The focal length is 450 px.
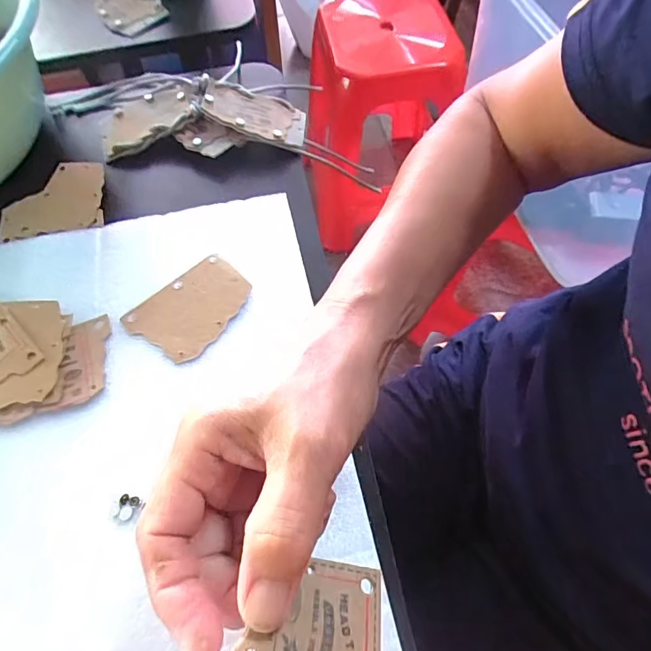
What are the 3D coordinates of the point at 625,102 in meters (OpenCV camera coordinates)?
(0.145, -0.108, 0.224)

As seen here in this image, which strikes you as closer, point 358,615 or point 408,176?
point 358,615

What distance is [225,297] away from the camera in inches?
11.63

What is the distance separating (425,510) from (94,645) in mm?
271

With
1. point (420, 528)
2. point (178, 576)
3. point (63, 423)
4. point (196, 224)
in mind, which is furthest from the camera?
point (420, 528)

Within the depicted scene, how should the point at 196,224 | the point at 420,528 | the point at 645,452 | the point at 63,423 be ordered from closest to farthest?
the point at 645,452 → the point at 63,423 → the point at 196,224 → the point at 420,528

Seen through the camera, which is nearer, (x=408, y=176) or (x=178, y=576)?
(x=178, y=576)

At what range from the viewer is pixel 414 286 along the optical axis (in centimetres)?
24.5

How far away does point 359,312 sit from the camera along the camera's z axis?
205 mm

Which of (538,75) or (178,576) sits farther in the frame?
(538,75)

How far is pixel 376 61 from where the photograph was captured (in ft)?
3.038

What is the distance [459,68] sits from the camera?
938 millimetres

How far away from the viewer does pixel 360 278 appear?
21.5 cm

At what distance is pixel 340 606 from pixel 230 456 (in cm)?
6.8

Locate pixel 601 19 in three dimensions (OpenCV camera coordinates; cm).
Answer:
(13.5, -15.0, 22.6)

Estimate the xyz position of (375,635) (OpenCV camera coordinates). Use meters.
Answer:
(0.018, 0.113, 0.167)

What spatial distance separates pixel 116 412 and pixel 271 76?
0.357m

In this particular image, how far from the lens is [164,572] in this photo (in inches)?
6.13

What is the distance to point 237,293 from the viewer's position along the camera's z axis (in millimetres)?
297

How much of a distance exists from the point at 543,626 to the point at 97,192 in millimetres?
477

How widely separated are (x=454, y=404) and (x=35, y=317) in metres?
0.336

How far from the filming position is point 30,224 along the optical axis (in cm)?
34.4

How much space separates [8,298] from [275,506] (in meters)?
0.257
